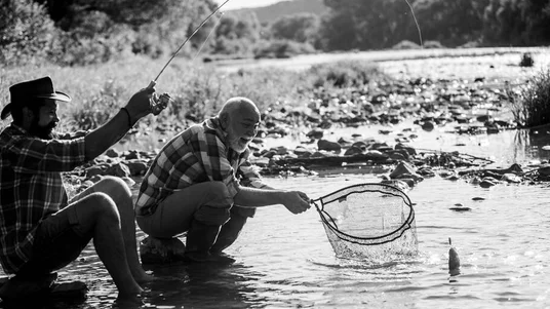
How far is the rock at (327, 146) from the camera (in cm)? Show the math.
Endpoints: (316, 143), (341, 147)
True span: about 33.5 cm
Span in the image = sqrt((341 - 316)^2 + (147 - 143)^2) = 25 px
Focal length: about 940 px
Distance = focal length * true span / span in the image = 940 * 33.5 / 25 = 1259.6 cm
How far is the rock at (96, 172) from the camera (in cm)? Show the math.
Endpoints: (86, 173), (106, 168)
True span: about 23.5 cm
Span in the image = sqrt((106 - 86)^2 + (173 - 168)^2) = 21 px
Distance = focal length * true span / span in the image = 940 * 23.5 / 21 = 1051.9 cm
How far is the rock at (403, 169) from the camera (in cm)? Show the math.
Endpoints: (389, 176), (421, 175)
True span: about 33.9 cm
Span in the image = sqrt((421 - 389)^2 + (176 - 175)^2) = 32 px
Distance = focal length * true span / span in the image = 940 * 33.9 / 32 = 995.8 cm
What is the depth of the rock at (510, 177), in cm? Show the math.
Endpoints: (501, 177), (522, 178)
True span: about 20.6 cm
Span in the image = sqrt((522 - 501)^2 + (178 - 177)^2) = 21 px
Distance = focal length * true span / span in the image = 940 * 20.6 / 21 = 922.1 cm
